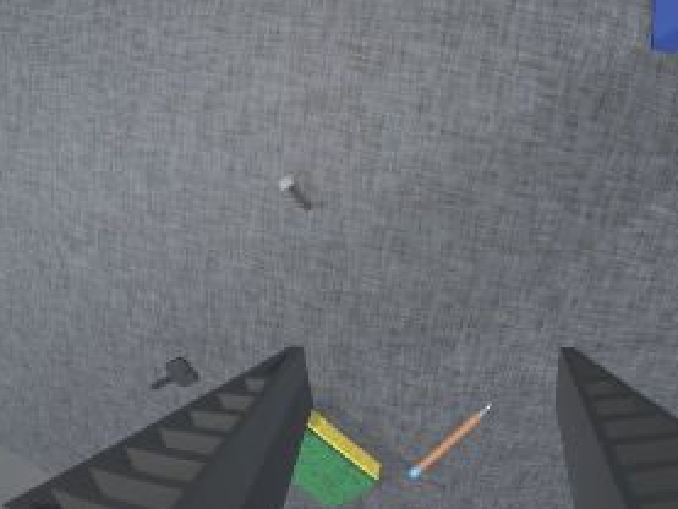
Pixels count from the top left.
Input: delta depth the pen near x=449, y=441 vs the bolt near x=294, y=192?
1. 5 centimetres 2. 3 centimetres
Output: 1.
Input: the key near x=177, y=375 further from lens than point x=517, y=382
1. No 2. Yes
Output: 2.
Input: Let me check the distance from the sponge near x=334, y=466 to the bolt near x=294, y=192.
1. 14 centimetres 2. 22 centimetres
Output: 2.
Input: Camera-to-sponge near x=334, y=466 range?
1. 70 centimetres 2. 14 centimetres 3. 41 centimetres 4. 24 centimetres
Output: 3.
Input: Measure the key near x=177, y=375 to point x=608, y=3, straight line.
1. 44 centimetres 2. 68 centimetres 3. 105 centimetres
Output: 1.
Input: Range to point x=326, y=387?
1. 41 centimetres 2. 77 centimetres
Output: 1.
Input: how much further back is point x=135, y=152 compared to point x=671, y=280
1. 6 centimetres 2. 3 centimetres 3. 4 centimetres
Output: 1.
Input: Taking depth into account, what's the distance between point x=326, y=387 and point x=671, y=280?
1. 14 centimetres 2. 53 centimetres 3. 103 centimetres 4. 27 centimetres
Output: 4.
